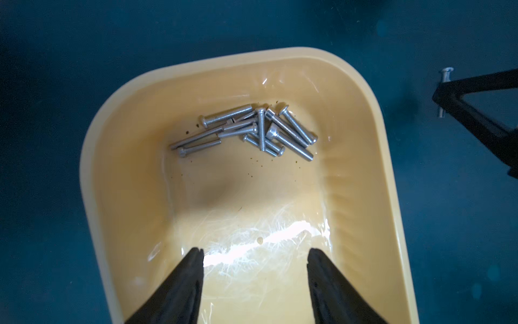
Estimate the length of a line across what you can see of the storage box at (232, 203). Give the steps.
Real size: about 16.1 cm
Edge pixels: (89, 227), (394, 178)
Apparent size = sqrt((394 - 89)^2 + (227 - 178)^2) = 309 px
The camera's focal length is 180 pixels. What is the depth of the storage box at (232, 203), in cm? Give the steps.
Distance = focal length * real size / apparent size = 180 * 16.1 / 309 = 9.4 cm
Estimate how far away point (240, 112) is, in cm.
15.1
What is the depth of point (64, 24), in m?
0.136
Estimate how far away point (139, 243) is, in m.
0.116
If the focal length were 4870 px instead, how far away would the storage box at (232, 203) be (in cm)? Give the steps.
Distance = focal length * real size / apparent size = 4870 * 16.1 / 309 = 253.7 cm
